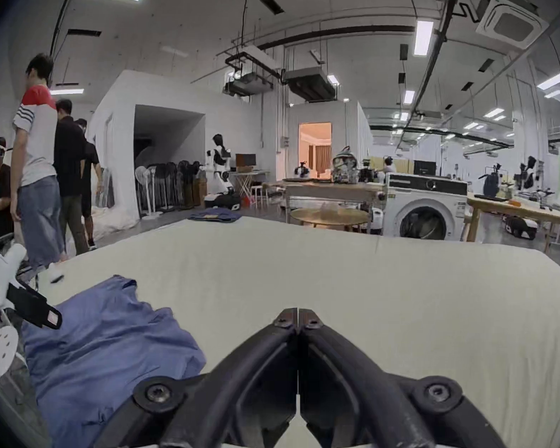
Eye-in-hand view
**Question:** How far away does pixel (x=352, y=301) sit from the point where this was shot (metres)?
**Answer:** The camera is 0.422 m from pixel (x=352, y=301).

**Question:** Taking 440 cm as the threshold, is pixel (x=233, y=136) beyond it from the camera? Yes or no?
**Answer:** Yes.

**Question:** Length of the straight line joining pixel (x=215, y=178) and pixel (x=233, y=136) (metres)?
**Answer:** It comes to 2.317 m.

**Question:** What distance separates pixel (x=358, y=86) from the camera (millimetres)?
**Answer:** That's 7064 mm.

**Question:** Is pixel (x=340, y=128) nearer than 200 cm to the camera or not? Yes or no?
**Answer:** No.

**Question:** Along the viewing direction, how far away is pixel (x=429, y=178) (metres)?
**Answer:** Estimated at 1.059 m.

